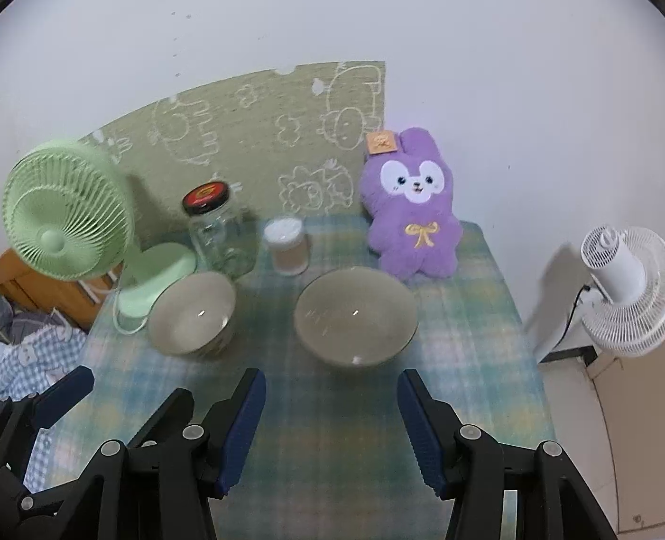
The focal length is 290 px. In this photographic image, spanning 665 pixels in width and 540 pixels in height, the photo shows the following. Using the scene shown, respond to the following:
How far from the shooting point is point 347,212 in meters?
0.52

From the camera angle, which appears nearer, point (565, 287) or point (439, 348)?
point (439, 348)

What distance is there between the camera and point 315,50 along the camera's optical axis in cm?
32.1

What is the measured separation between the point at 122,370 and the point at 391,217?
0.45 m

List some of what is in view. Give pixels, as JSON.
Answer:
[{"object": "white fan", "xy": [627, 289]}]

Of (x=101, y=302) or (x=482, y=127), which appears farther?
(x=101, y=302)

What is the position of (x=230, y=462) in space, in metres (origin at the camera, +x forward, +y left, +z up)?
(0.065, 0.029, -0.053)

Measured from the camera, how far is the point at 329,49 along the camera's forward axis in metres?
0.32

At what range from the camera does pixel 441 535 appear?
6.89 inches

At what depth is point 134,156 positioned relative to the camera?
416mm

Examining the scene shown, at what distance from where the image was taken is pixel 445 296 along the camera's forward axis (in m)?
0.39

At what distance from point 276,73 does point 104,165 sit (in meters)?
0.26

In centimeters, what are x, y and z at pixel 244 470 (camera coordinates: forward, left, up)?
(24.1, 9.2, -20.5)

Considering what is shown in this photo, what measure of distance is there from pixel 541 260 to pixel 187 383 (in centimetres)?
75.8

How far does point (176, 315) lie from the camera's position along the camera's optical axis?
0.34 meters

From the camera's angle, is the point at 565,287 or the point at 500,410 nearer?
the point at 500,410

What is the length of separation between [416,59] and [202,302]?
449mm

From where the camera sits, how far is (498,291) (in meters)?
0.38
